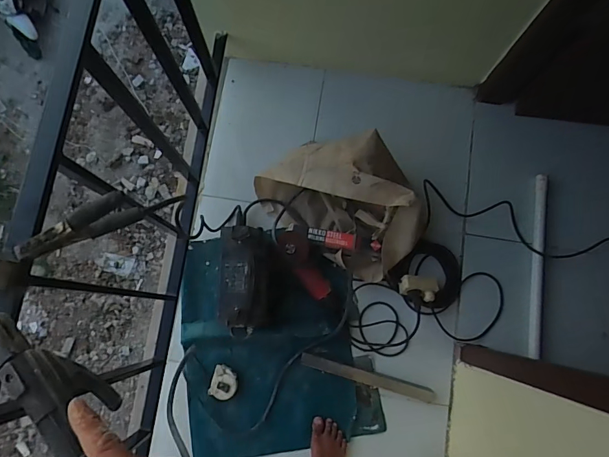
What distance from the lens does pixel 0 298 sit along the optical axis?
464 mm

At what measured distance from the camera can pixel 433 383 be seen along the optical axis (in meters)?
1.132

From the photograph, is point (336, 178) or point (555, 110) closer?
point (336, 178)

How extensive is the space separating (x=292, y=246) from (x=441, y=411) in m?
0.618

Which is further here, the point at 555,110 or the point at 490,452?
the point at 555,110

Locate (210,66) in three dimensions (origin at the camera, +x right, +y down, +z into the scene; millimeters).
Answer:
(-271, -466, 1168)

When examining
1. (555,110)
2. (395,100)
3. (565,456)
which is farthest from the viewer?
(395,100)

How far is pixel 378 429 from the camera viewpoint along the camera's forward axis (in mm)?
1127

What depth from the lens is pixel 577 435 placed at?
69.6 centimetres

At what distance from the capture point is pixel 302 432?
3.664 ft

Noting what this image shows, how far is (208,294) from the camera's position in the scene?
120.2 cm

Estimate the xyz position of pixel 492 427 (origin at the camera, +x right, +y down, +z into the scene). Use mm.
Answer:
(443, 469, 953)

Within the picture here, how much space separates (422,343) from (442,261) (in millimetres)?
235

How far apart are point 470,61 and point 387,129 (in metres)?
0.342

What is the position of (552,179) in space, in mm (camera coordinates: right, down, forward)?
(748, -147, 1222)

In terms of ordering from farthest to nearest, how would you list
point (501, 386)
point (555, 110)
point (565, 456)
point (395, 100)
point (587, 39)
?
point (395, 100) → point (555, 110) → point (587, 39) → point (501, 386) → point (565, 456)

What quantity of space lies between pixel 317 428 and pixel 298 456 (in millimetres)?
88

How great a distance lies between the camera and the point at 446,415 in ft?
3.675

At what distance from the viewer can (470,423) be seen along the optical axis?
1039mm

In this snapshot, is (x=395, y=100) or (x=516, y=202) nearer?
(x=516, y=202)

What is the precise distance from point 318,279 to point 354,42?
2.754ft

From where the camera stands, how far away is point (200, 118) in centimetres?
114.9

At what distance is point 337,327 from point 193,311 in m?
0.422
